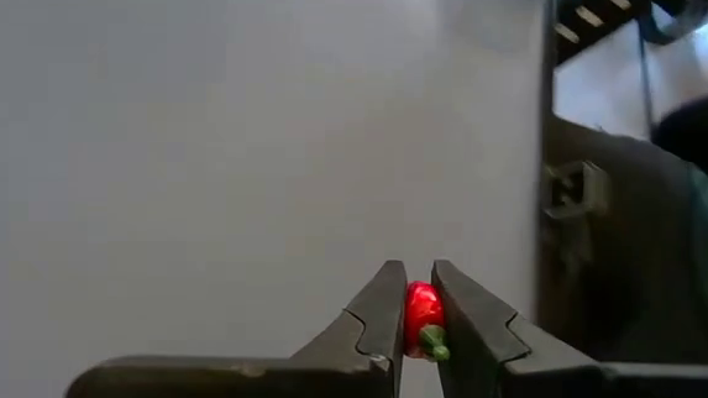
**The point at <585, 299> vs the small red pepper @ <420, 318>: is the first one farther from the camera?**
Yes

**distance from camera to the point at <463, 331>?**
Seen from the camera, the point at <463, 331> lies at a depth of 6.5cm.

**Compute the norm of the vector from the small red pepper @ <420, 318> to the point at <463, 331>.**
The small red pepper @ <420, 318> and the point at <463, 331> sit about 1.9cm from each other.

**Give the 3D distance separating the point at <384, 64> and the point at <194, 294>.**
The distance from the point at <384, 64> to the point at <194, 294> is 23.3cm.

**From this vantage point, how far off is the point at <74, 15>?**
The camera sees the point at <74, 15> at a depth of 24.7cm.

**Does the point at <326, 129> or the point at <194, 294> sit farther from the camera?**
Between the point at <326, 129> and the point at <194, 294>, the more distant from the lens is the point at <326, 129>.

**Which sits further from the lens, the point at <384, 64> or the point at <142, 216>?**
Between the point at <142, 216> and the point at <384, 64>, the object deeper in the scene is the point at <384, 64>.

